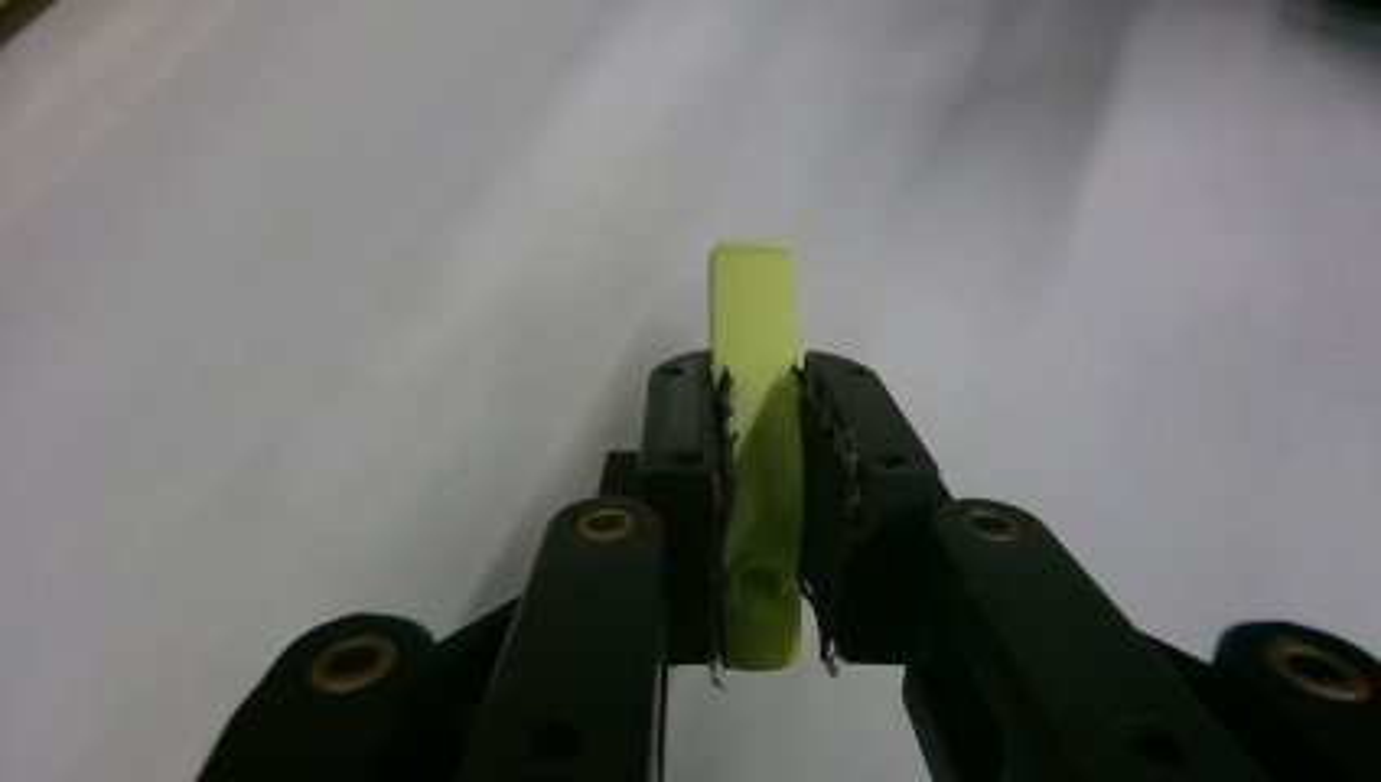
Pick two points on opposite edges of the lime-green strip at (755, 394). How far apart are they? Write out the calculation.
Real size ≈ 5.6 cm
Edge pixels: (750, 241), (765, 668)
Size in pixels = sqrt((765 - 750)^2 + (668 - 241)^2) = 427 px
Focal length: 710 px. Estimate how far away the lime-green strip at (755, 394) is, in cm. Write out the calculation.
Distance = focal length * real size / size in pixels = 710 * 5.6 / 427 = 9.3 cm
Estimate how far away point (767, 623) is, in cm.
8.7
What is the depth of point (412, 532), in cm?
14.2
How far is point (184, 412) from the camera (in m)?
0.149
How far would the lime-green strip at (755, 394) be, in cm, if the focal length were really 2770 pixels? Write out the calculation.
Distance = focal length * real size / size in pixels = 2770 * 5.6 / 427 = 36.3 cm
